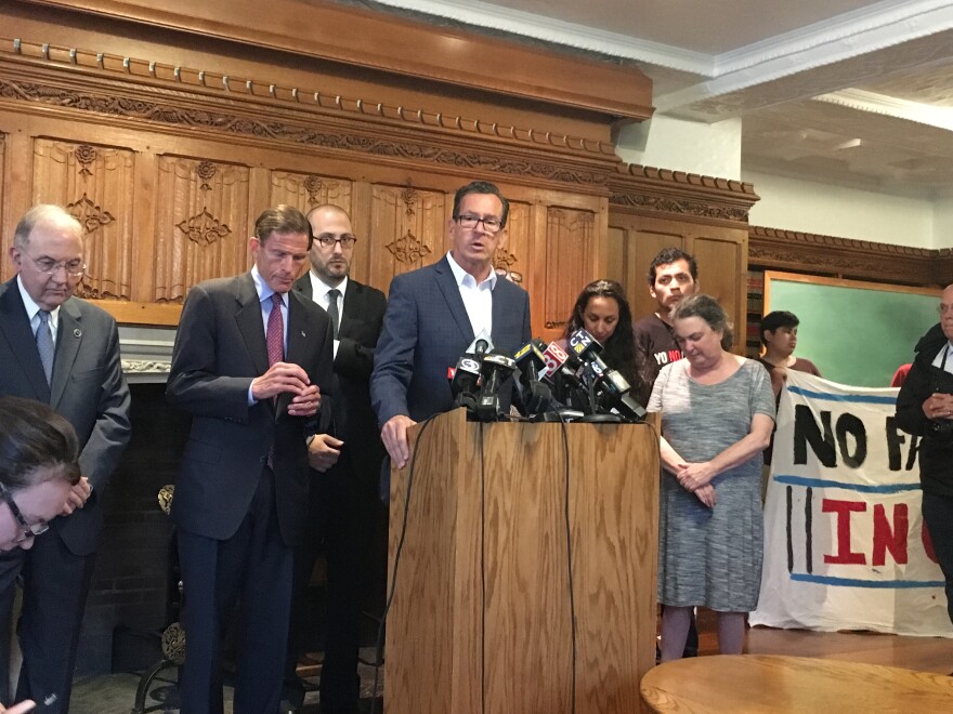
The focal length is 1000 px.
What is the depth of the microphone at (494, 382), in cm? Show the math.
Edges: (495, 352), (486, 422)
Real size parallel to the image plane ≈ 15.6 cm
Apparent size = √((495 - 486)² + (422 - 352)²) = 71 px
Distance = focal length × real size / apparent size = 1000 × 15.6 / 71 = 219.7 cm
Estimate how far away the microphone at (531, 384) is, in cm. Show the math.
Edges: (530, 340), (533, 418)
Real size parallel to the image plane ≈ 18.2 cm
Apparent size = √((533 - 530)² + (418 - 340)²) = 78 px
Distance = focal length × real size / apparent size = 1000 × 18.2 / 78 = 233.3 cm
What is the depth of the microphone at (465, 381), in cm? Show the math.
Edges: (469, 354), (461, 407)
Real size parallel to the image plane ≈ 12.2 cm
Apparent size = √((469 - 461)² + (407 - 354)²) = 54 px
Distance = focal length × real size / apparent size = 1000 × 12.2 / 54 = 225.9 cm
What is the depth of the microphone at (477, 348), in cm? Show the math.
Edges: (489, 334), (474, 359)
Real size parallel to the image plane ≈ 6.9 cm
Apparent size = √((489 - 474)² + (359 - 334)²) = 29 px
Distance = focal length × real size / apparent size = 1000 × 6.9 / 29 = 237.9 cm
